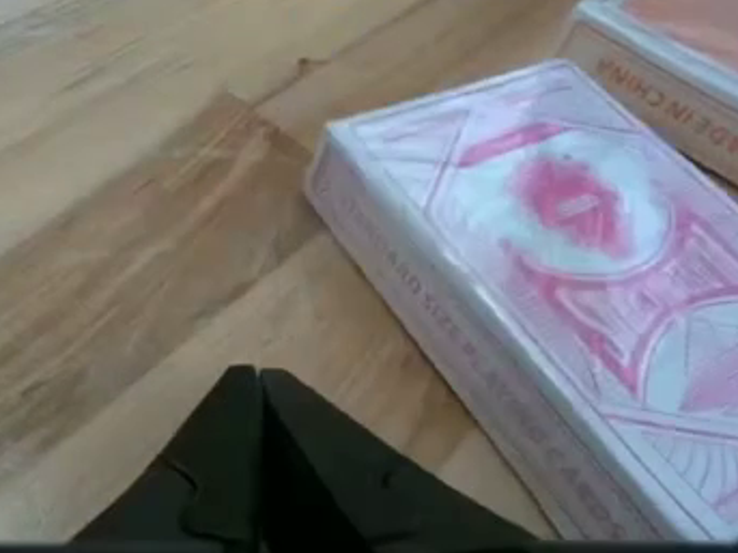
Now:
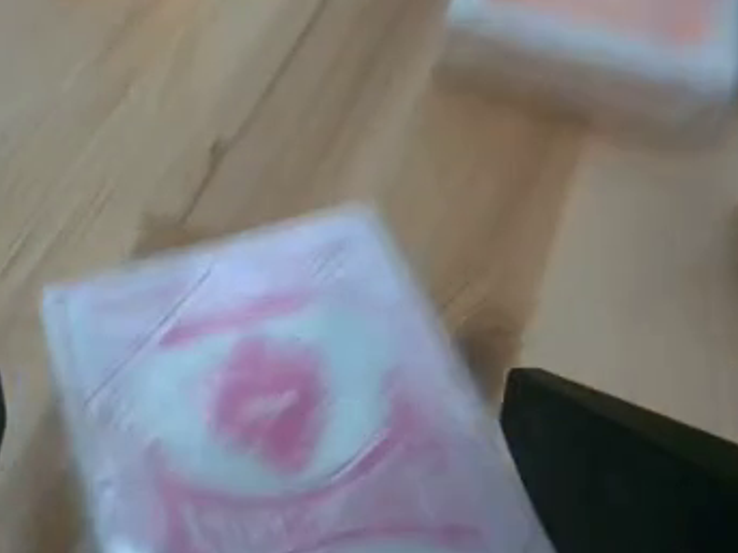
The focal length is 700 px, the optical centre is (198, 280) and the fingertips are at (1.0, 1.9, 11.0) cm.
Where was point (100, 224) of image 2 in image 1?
[173, 82]
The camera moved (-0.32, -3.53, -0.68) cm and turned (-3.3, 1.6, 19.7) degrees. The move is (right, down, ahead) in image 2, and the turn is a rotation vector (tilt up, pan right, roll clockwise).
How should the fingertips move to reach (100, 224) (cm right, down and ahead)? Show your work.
Match in image 1: (173, 82)
Lens distortion: small
With the camera's turn undone = (173, 82) rotated by (3.3, -1.6, -19.7) degrees = (80, 62)
Shift in y = 62 - 224 = -162 px
Pixels from centre = 62 - 280 = -218 px
Depth = (focal length · move down - pixels from centre · move ahead) / shift = (700 · (-3.53) - (-218) · (-0.68)) / (-162) = (-2471 - 148.24) / (-162) = -2619.24 / (-162) = 16.2 cm
Right of the camera = (x - centre x) · depth / focal length = (100 - 198) · 16.2 / 700 = -2.3 cm
Down from the camera = (y - centre y) · depth / focal length = (224 - 280) · 16.2 / 700 = -1.3 cm
Offset = (right, down, depth) - fingertips = (-2.3, -1.3, 16.2) - (1.0, 1.9, 11.0) = (-3.3, -3.2, 5.2) cm
If I closed now, would that point be between the fingertips? no
